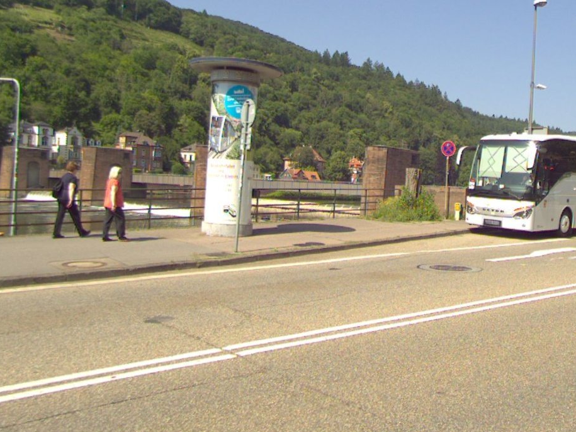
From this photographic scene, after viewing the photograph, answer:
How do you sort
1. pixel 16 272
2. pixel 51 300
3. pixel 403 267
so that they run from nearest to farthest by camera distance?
pixel 51 300, pixel 16 272, pixel 403 267

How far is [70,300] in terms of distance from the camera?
8661 mm

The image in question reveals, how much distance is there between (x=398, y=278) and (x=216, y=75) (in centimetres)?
770

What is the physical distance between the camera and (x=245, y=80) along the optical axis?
51.9 feet

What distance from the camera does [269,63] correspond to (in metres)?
15.5

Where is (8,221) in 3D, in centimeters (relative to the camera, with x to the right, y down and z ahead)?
(-654, 11, 1528)

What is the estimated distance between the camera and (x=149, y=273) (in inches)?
435

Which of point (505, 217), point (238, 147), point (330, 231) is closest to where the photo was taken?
point (238, 147)

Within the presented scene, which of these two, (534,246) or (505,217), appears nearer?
(534,246)

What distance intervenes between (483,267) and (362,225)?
7.53 m

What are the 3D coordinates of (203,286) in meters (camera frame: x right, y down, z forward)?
(-1.27, 1.02, 9.67)

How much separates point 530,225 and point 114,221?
13.0 metres

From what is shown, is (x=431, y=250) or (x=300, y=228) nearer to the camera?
(x=431, y=250)

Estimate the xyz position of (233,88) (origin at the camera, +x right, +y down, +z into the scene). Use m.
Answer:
(-1.35, -3.09, 15.71)

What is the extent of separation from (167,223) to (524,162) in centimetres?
1099

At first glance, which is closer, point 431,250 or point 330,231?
point 431,250

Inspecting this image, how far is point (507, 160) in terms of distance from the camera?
2019 centimetres

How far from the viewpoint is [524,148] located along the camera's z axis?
62.1ft

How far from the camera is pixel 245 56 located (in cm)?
1517

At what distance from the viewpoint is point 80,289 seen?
9.45m

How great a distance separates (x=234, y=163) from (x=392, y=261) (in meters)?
5.22

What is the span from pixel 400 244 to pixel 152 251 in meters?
6.85

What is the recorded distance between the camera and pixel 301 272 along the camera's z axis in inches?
438
